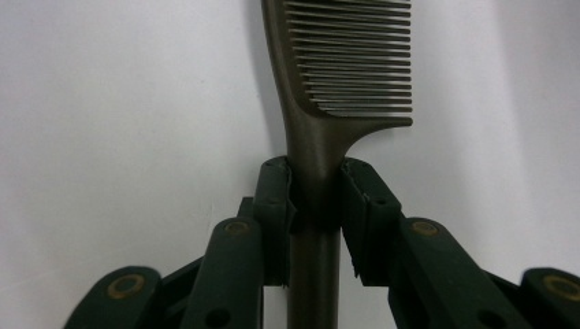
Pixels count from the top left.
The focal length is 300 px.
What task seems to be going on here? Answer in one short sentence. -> The gripper seems to be grasping a comb by its handle.
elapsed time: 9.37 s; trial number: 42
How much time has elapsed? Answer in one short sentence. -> The elapsed time is 9.37 s.
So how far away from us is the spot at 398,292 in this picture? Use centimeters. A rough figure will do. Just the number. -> 7
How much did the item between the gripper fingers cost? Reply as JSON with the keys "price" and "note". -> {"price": null, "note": "The photo doesn't show what the item cost, so I can't tell."}
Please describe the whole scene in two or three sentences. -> A dark brownish comb stands out against a plain, pale surface, with its handle between two black gripper fingers. The comb's teeth point to the right, and its top is cut off by the edge of the photo. The gripper's dark jointed arms come in from the bottom of the view.
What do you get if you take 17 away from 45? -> You get 28.
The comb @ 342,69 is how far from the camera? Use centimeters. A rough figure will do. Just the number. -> 9
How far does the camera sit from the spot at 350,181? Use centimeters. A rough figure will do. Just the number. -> 8
